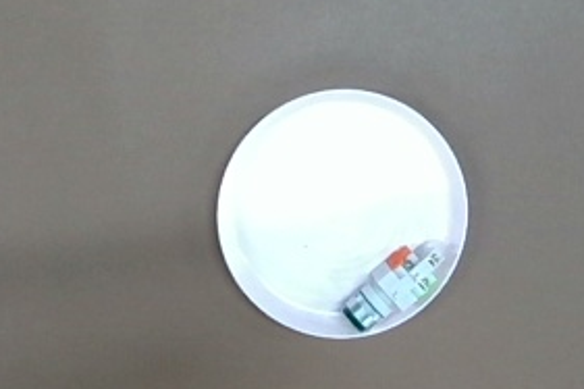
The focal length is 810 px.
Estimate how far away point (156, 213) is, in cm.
61.2
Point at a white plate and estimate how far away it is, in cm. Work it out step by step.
Location: (343, 177)
Edge pixels: (342, 90), (342, 338)
Apparent size = 338 - 90 = 248 px
Actual size ≈ 18.4 cm
Depth = focal length × actual size / apparent size = 810 × 18.4 / 248 = 60.1 cm
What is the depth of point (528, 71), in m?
0.589
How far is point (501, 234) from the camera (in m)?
0.612
